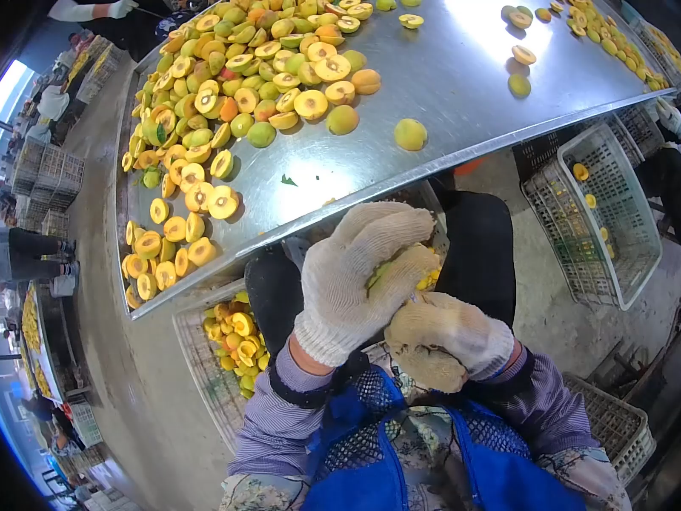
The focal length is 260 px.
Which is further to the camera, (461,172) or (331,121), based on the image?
(461,172)

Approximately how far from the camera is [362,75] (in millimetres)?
431

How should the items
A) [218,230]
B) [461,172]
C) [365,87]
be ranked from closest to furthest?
[365,87]
[218,230]
[461,172]

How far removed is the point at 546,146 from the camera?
0.675 m

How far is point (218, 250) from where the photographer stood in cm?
51.0

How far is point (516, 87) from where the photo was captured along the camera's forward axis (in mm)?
379

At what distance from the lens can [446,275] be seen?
408 millimetres

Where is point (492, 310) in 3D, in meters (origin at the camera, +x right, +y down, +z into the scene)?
(0.249, 0.093, 0.375)

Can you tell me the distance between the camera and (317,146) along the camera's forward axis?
0.475 meters

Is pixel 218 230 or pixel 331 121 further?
pixel 218 230

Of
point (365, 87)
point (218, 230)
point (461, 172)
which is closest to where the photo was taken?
point (365, 87)

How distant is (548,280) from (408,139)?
2.302 ft

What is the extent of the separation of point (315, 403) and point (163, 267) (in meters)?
0.474

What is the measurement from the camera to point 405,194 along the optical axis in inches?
27.85

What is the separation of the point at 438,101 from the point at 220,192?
0.474m

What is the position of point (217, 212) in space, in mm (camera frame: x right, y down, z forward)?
(-245, -82, 473)

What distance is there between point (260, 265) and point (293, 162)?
209 millimetres

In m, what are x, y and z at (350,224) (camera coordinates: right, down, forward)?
(0.007, -0.021, 0.179)

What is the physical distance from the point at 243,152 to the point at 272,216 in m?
0.173

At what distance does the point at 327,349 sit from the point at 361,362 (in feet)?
0.305

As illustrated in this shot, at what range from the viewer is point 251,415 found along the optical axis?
24.0 centimetres

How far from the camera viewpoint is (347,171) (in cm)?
46.1
